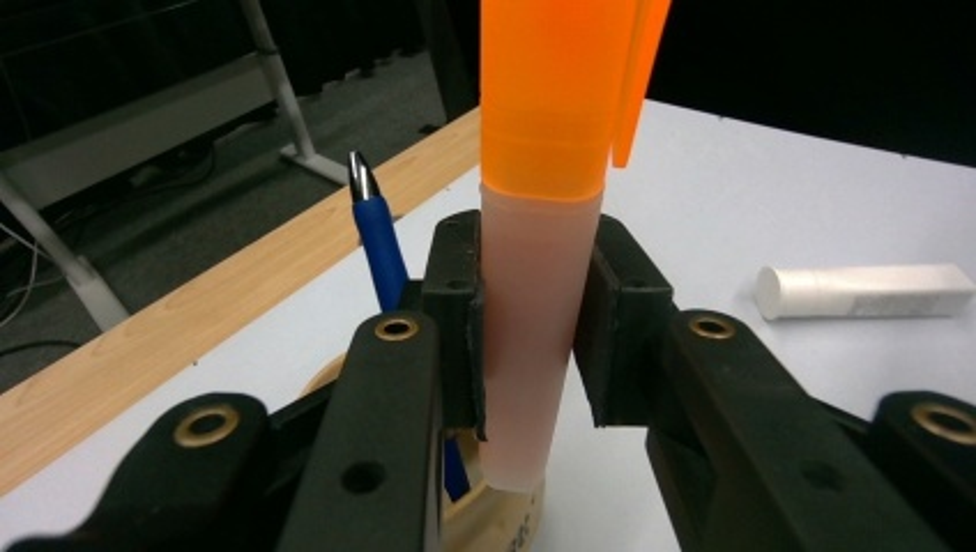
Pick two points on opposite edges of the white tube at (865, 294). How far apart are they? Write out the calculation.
Actual size ~ 2.3 cm
Opposite edges: (865, 268), (865, 316)
Size in pixels = 316 - 268 = 48 px
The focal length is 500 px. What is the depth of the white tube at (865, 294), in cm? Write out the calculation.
Depth = focal length * actual size / size in pixels = 500 * 2.3 / 48 = 24.0 cm
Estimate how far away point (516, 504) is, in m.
0.135
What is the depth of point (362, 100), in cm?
215.0
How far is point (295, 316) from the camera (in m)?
0.289
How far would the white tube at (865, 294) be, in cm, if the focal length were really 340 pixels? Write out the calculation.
Depth = focal length * actual size / size in pixels = 340 * 2.3 / 48 = 16.3 cm
